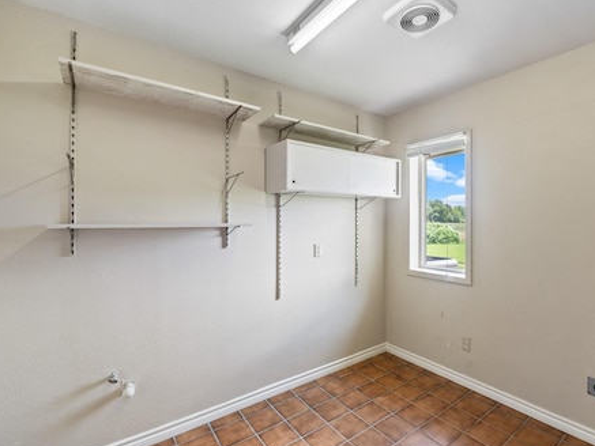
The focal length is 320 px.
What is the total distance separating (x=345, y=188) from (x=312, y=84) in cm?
89

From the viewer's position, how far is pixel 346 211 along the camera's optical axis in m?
2.92

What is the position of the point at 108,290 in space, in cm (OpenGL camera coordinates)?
(-106, -39, -201)

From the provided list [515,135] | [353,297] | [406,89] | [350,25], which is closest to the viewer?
[350,25]

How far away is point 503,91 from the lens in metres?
2.15

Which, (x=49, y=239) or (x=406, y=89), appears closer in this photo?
(x=49, y=239)

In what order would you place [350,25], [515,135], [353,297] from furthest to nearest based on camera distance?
1. [353,297]
2. [515,135]
3. [350,25]

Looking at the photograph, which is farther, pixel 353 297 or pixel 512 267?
pixel 353 297

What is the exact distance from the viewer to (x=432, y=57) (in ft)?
6.60

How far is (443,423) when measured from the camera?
2.04 meters

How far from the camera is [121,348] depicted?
80.6 inches

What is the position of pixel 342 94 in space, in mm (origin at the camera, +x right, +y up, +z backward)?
(412, 1119, -2710)

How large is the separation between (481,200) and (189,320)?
2.31m

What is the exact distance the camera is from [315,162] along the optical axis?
2355 millimetres

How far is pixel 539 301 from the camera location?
197 centimetres

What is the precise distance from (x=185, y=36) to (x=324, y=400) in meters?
2.67

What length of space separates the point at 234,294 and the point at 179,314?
38 centimetres

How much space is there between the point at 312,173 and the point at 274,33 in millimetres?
913

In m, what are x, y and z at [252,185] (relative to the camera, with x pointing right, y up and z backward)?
(-0.31, 0.28, -2.45)

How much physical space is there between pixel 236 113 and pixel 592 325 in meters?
2.65

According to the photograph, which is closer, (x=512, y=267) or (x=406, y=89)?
(x=512, y=267)

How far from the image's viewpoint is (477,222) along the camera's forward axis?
92.6 inches

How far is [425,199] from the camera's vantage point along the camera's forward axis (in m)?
2.97
